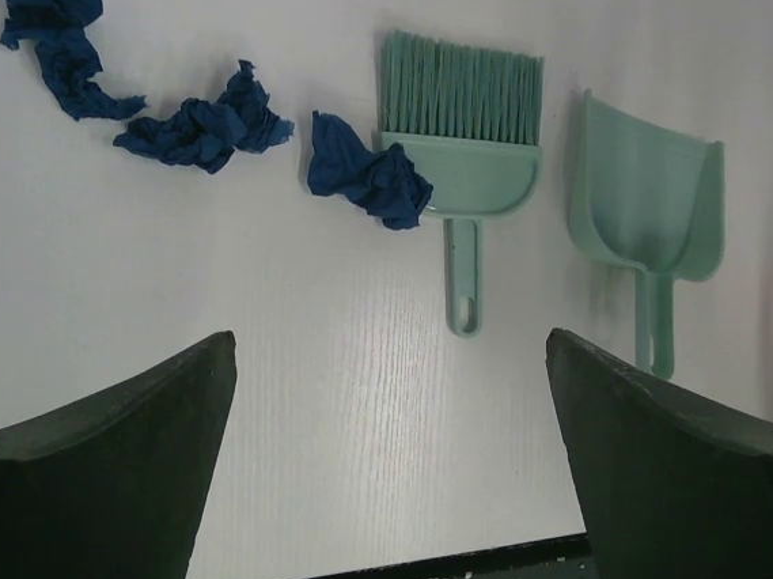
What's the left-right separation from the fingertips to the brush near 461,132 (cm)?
right by 4.5 cm
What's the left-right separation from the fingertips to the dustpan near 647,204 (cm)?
right by 20.0 cm
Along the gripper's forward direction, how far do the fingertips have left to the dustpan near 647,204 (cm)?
~23.1 cm
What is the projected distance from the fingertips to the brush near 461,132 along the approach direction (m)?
~0.223 m
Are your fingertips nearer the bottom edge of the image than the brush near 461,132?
yes
